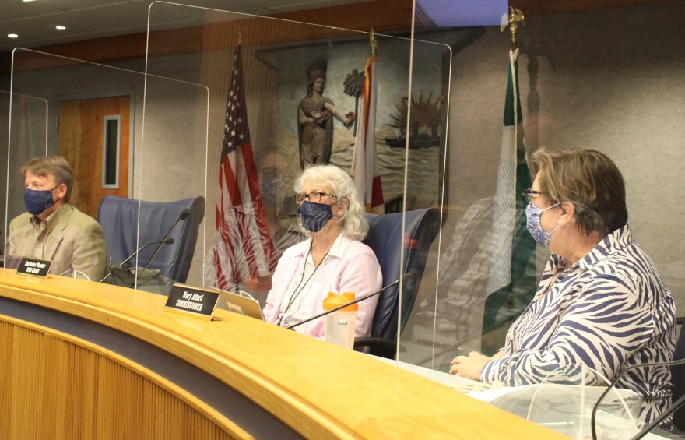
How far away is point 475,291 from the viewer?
140cm

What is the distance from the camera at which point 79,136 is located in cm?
308

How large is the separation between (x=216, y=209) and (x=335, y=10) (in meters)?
2.47

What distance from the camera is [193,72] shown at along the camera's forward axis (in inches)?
83.6

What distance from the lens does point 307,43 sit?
2152 mm

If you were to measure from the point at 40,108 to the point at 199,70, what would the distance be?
4.99 ft

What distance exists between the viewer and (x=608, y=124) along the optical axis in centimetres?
129

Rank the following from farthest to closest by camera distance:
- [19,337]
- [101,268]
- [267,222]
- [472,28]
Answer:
[101,268]
[267,222]
[19,337]
[472,28]

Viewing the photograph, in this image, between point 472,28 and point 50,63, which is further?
point 50,63

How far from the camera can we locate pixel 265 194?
214cm

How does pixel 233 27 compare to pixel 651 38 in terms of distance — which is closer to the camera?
pixel 651 38

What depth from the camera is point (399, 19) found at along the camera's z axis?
13.1 feet

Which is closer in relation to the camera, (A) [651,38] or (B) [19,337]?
(A) [651,38]

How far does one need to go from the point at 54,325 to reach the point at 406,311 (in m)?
0.88

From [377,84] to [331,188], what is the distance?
0.37 m

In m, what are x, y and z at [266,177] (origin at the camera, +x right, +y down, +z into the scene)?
(-0.23, -0.13, 2.13)

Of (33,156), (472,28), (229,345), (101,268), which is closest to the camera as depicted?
(229,345)

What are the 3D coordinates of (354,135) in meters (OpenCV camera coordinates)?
(0.04, -0.27, 2.26)

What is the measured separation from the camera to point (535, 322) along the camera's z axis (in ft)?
4.51

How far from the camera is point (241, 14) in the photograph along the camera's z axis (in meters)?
2.13

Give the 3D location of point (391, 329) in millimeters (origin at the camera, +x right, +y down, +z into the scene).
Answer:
(162, 359, 2283)

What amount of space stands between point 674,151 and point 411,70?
0.48 meters

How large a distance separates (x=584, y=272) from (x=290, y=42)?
120 cm
